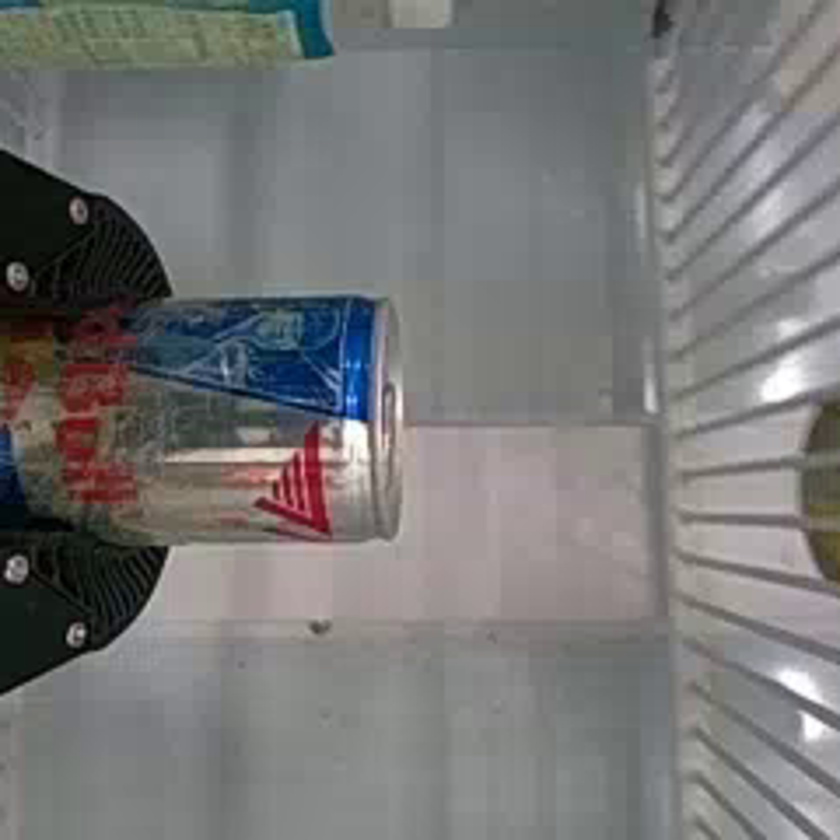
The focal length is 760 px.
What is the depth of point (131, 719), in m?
0.323
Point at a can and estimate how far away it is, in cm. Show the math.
Pixel: (176, 421)
Endpoints: (88, 316), (92, 533)
Apparent size = sqrt((92 - 88)^2 + (533 - 316)^2) = 217 px
Real size ≈ 4.4 cm
Depth = focal length * real size / apparent size = 760 * 4.4 / 217 = 15.4 cm
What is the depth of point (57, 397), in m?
0.147
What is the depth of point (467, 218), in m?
0.344
